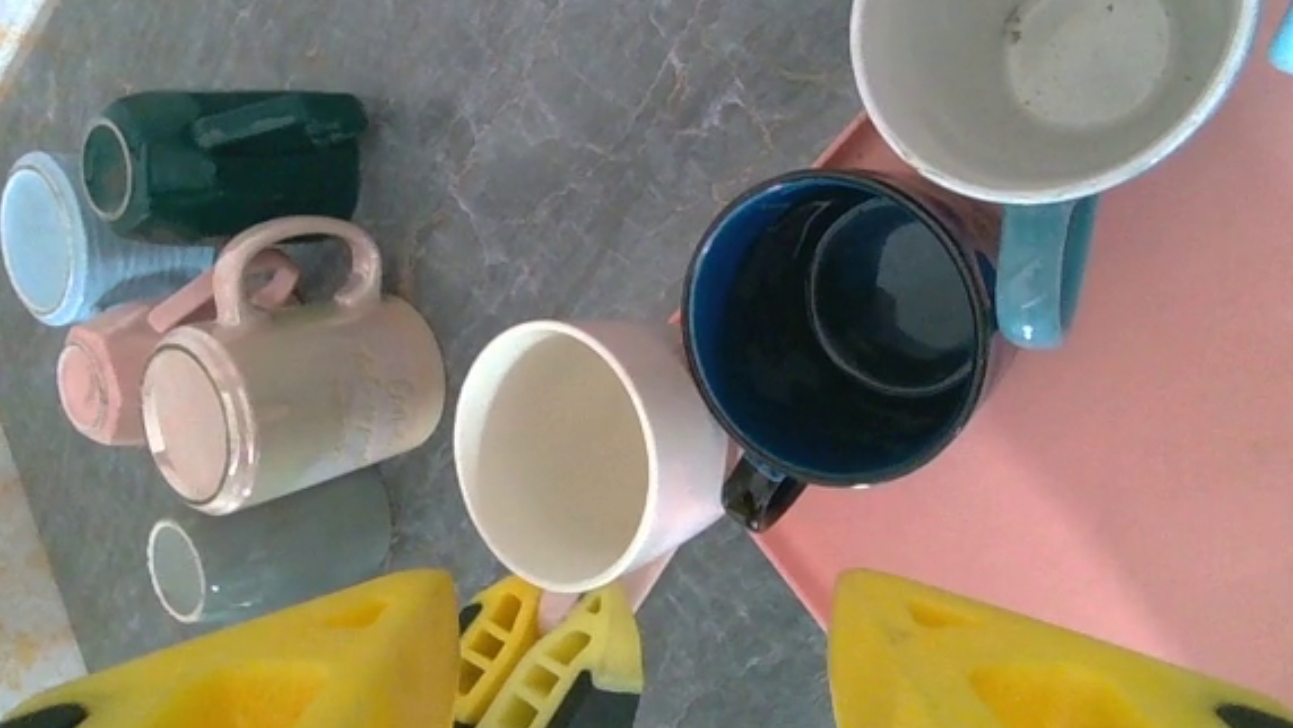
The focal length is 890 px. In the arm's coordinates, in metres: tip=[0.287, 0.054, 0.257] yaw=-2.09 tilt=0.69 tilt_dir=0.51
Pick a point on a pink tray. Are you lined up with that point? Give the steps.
Pink tray: at (1147, 491)
Spot straight below the gripper: (1068, 317)
Offset right in the picture ≈ 0.026 m
Offset up in the picture ≈ -0.054 m
Picture right, in the arm's axes = (cos(yaw), sin(yaw)) = (cos(-2.09), sin(-2.09)) = (-0.496, -0.868)
Picture up, in the arm's axes = (-sin(yaw), cos(yaw)) = (0.868, -0.496)
Move = offset right · picture right + offset up · picture up = 0.026 · (-0.496, -0.868) + (-0.054) · (0.868, -0.496) = (-0.060, 0.004) m
Goal = tip + move = (0.287, 0.054) + (-0.060, 0.004) = (0.227, 0.058) m
Length of the move = √((-0.060)² + 0.004²) = 0.060 m
Lined up (within 0.02 m)? 0.060 ≥ 0.02, so no
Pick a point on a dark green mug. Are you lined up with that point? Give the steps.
Dark green mug: at (177, 163)
Spot straight below the gripper: (1068, 317)
Offset right in the picture ≈ -0.355 m
Offset up in the picture ≈ 0.051 m
Picture right, in the arm's axes = (cos(yaw), sin(yaw)) = (cos(-2.09), sin(-2.09)) = (-0.496, -0.868)
Picture up, in the arm's axes = (-sin(yaw), cos(yaw)) = (0.868, -0.496)
Move = offset right · picture right + offset up · picture up = -0.355 · (-0.496, -0.868) + 0.051 · (0.868, -0.496) = (0.220, 0.283) m
Goal = tip + move = (0.287, 0.054) + (0.220, 0.283) = (0.507, 0.337) m
Length of the move = √(0.220² + 0.283²) = 0.358 m
Lined up (within 0.02 m)? 0.358 ≥ 0.02, so no
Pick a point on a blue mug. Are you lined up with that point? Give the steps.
Blue mug: at (842, 344)
Spot straight below the gripper: (1068, 317)
Offset right in the picture ≈ -0.069 m
Offset up in the picture ≈ -0.013 m
Picture right, in the arm's axes = (cos(yaw), sin(yaw)) = (cos(-2.09), sin(-2.09)) = (-0.496, -0.868)
Picture up, in the arm's axes = (-sin(yaw), cos(yaw)) = (0.868, -0.496)
Move = offset right · picture right + offset up · picture up = -0.069 · (-0.496, -0.868) + (-0.013) · (0.868, -0.496) = (0.023, 0.066) m
Goal = tip + move = (0.287, 0.054) + (0.023, 0.066) = (0.310, 0.120) m
Length of the move = √(0.023² + 0.066²) = 0.070 m
Lined up (within 0.02 m)? 0.070 ≥ 0.02, so no
